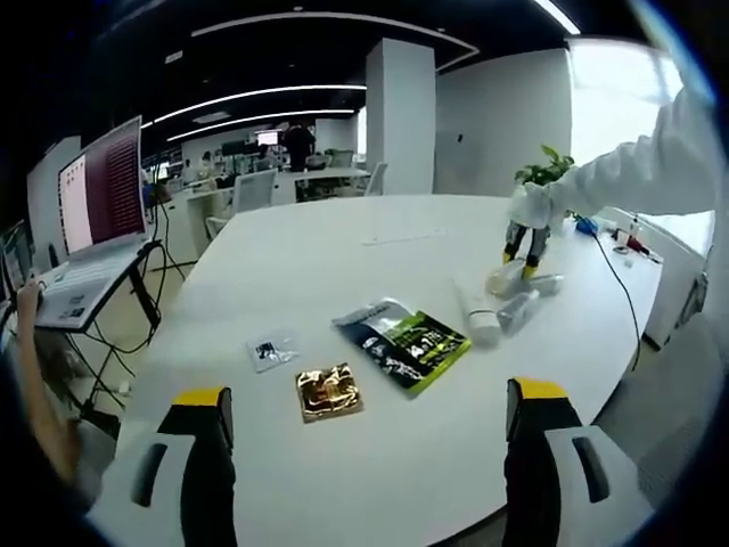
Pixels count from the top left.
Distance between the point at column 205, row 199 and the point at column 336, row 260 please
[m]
I get 2.39 m.

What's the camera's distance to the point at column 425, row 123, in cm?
The depth is 262 cm.

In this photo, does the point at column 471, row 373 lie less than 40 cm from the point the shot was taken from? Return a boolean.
true

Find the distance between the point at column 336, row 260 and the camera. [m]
I'd estimate 0.53 m.

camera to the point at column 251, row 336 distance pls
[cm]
That's 31 cm.

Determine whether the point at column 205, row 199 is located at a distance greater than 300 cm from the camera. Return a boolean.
false

